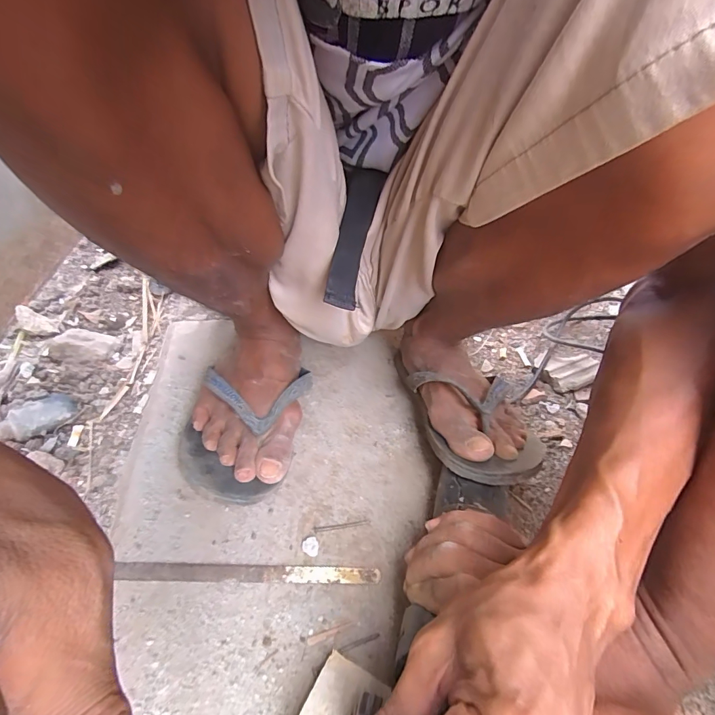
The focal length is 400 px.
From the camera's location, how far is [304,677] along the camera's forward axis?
265 mm

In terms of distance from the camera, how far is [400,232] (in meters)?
0.284

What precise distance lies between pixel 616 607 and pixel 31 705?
0.721ft

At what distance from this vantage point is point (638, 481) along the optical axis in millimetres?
210

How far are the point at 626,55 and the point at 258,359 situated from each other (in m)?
0.366

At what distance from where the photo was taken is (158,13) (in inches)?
5.16

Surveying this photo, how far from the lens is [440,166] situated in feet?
0.697

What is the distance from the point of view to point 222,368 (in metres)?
0.436

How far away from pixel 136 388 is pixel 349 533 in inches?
11.87

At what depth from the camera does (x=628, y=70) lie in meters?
0.112

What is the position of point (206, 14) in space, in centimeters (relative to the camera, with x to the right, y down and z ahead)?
(-5.5, -12.4, 14.5)

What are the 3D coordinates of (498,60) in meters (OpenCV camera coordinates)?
(0.054, -0.115, 0.155)

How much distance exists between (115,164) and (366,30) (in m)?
0.120

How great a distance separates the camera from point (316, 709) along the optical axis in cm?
23.6

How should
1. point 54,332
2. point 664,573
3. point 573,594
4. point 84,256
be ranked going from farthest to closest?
point 84,256 > point 54,332 > point 664,573 > point 573,594

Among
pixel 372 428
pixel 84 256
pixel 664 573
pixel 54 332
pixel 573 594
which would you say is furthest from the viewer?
pixel 84 256

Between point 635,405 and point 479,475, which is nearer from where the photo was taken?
point 635,405

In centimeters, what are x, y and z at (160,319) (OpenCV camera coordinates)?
(-28.3, -5.5, 57.5)

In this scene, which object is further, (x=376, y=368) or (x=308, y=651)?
(x=376, y=368)

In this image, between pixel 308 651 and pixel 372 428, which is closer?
pixel 308 651

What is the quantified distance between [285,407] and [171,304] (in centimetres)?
33.6

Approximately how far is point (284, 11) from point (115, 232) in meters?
0.122

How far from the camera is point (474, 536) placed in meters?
0.265
